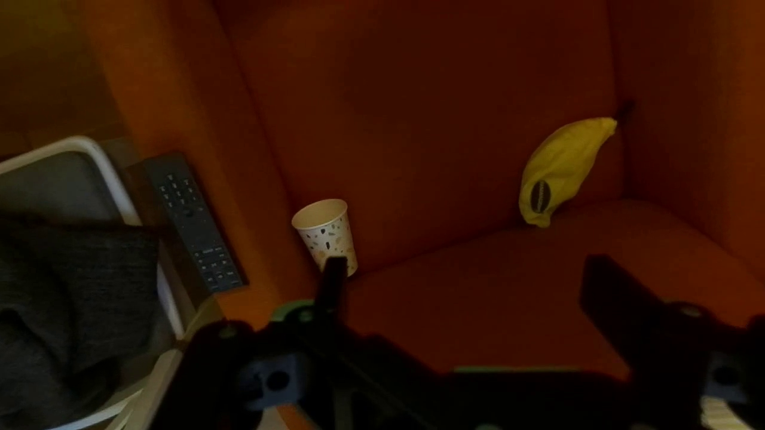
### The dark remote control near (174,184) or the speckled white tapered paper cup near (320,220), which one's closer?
dark remote control

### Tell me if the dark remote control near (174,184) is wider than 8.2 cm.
nope

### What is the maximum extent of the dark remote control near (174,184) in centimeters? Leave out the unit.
17.3

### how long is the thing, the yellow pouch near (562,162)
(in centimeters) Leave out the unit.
18.6

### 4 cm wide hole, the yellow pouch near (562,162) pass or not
nope

